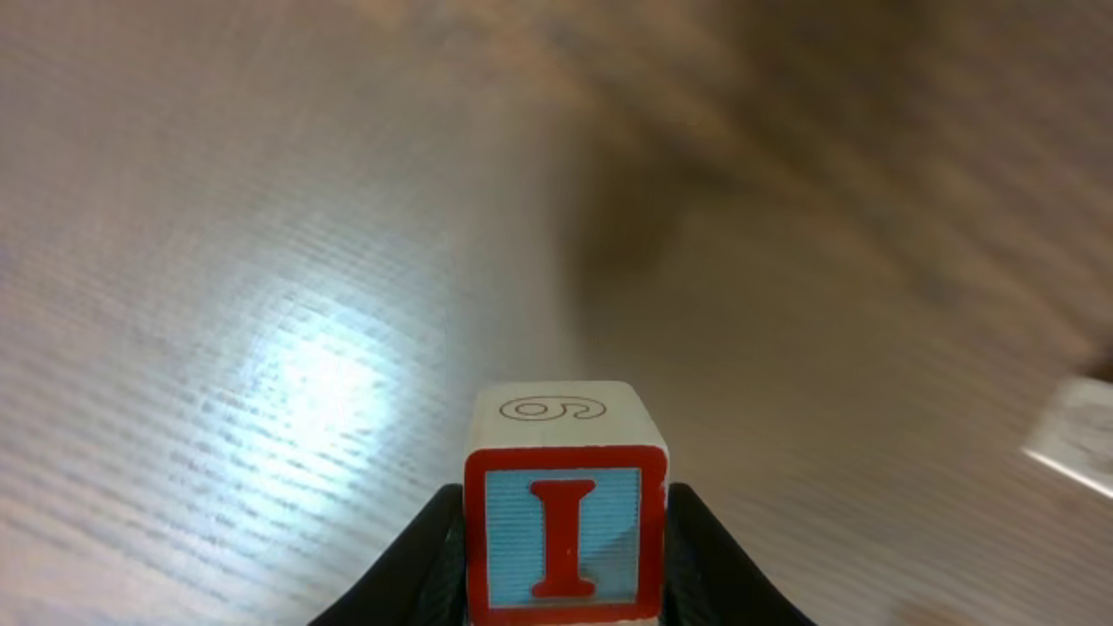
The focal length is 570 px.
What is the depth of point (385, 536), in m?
0.18
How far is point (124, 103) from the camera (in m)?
0.14
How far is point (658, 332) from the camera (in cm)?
16.8
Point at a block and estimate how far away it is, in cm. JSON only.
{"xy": [566, 466], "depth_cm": 8.0}
